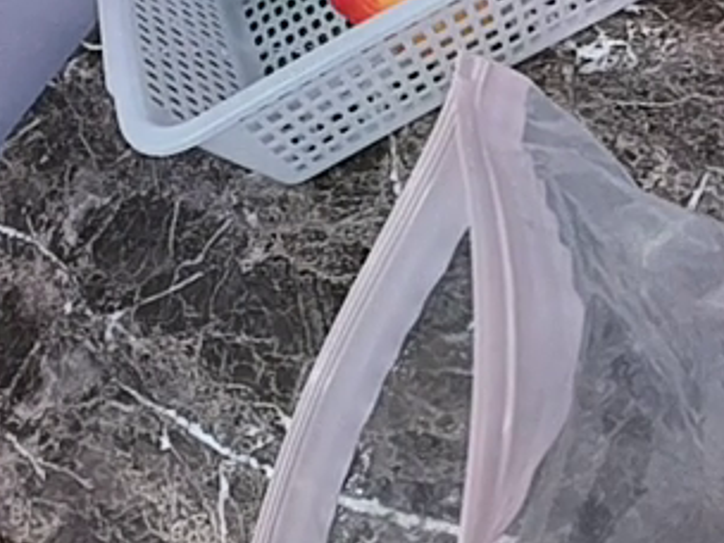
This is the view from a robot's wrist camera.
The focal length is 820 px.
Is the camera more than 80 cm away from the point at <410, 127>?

no

